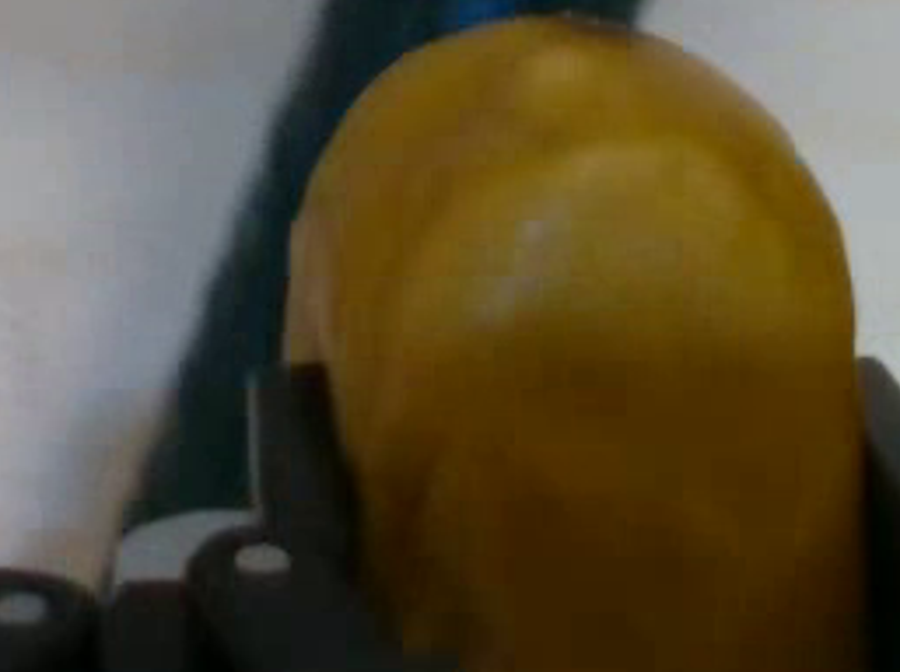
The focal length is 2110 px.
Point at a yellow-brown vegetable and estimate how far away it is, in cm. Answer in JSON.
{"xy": [572, 299], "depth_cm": 15.9}
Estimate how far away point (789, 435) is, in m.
0.158
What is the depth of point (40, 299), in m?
0.313
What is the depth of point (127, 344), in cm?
31.1
